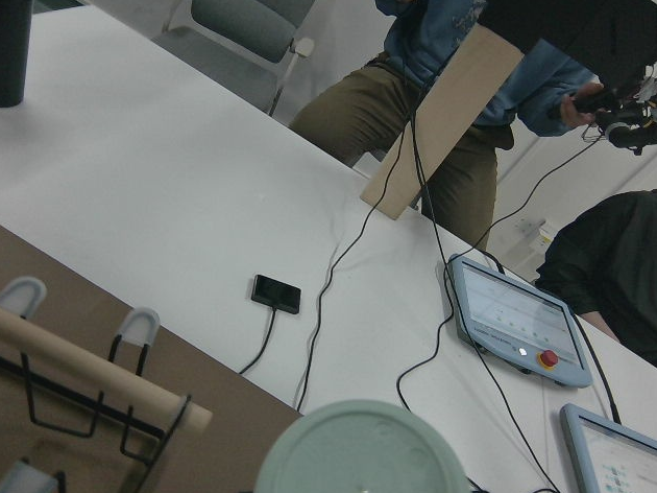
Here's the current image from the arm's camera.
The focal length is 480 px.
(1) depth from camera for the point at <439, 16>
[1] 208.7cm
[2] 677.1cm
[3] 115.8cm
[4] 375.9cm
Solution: [3] 115.8cm
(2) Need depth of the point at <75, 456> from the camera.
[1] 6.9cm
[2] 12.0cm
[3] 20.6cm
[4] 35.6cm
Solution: [4] 35.6cm
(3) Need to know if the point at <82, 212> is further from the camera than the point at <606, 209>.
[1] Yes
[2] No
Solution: [2] No
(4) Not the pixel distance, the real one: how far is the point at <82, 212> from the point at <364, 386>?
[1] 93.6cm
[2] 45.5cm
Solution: [2] 45.5cm
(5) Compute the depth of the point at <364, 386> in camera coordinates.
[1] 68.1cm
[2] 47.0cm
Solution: [1] 68.1cm
